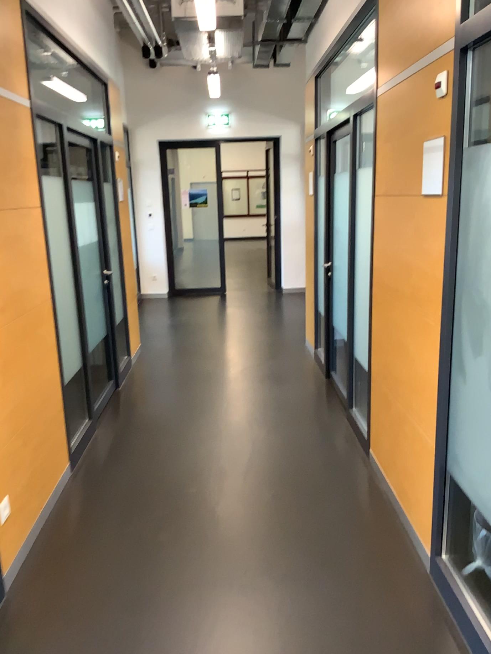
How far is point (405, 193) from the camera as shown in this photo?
2.52m

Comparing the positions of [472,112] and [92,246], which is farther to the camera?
[92,246]

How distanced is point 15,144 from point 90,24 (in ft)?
7.54

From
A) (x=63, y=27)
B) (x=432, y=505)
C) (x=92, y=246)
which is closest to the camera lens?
(x=432, y=505)

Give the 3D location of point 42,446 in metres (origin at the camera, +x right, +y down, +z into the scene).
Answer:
(-1.04, 0.61, 2.93)

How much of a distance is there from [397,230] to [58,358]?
1958mm

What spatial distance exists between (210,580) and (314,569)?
454 millimetres

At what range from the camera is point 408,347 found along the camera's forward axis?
2.57m

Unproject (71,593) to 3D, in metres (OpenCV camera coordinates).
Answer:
(-0.73, 1.11, 2.39)

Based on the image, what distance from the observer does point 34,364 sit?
2820mm

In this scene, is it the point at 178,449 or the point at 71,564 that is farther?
the point at 178,449

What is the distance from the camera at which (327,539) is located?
106 inches

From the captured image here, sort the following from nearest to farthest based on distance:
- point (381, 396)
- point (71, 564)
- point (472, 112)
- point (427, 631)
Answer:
point (472, 112)
point (427, 631)
point (71, 564)
point (381, 396)

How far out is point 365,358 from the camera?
3.45 m

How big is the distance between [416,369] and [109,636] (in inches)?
64.0

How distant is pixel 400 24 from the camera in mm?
2540

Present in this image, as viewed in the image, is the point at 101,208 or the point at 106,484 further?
the point at 101,208

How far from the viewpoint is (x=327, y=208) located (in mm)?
4777

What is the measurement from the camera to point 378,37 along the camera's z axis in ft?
9.47

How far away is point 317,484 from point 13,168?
2251 mm

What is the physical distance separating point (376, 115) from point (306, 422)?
83.2 inches

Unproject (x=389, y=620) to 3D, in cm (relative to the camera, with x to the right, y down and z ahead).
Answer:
(55, 112, 219)

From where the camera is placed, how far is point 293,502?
119 inches
